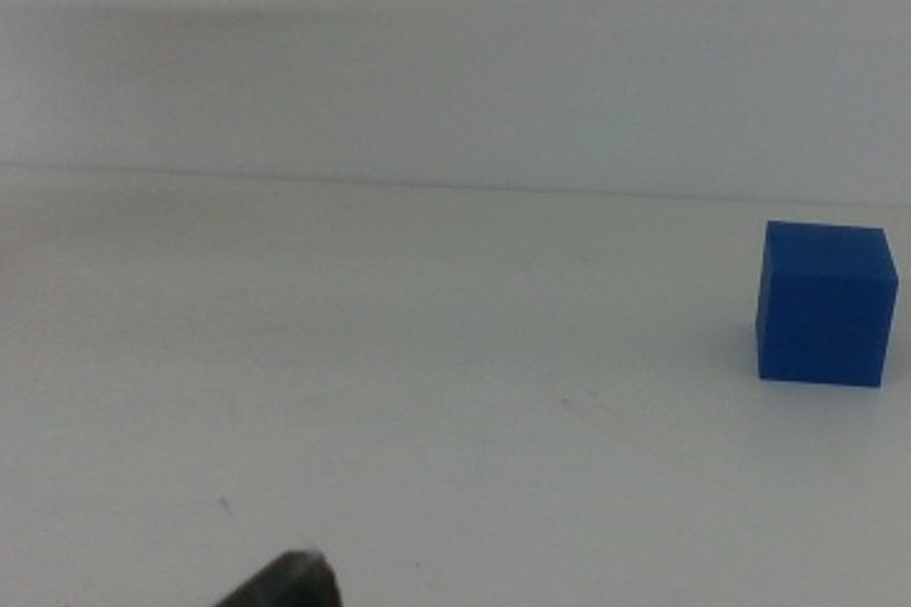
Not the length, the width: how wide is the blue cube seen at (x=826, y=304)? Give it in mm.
About 52 millimetres.
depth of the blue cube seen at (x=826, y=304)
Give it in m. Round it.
About 0.45 metres.
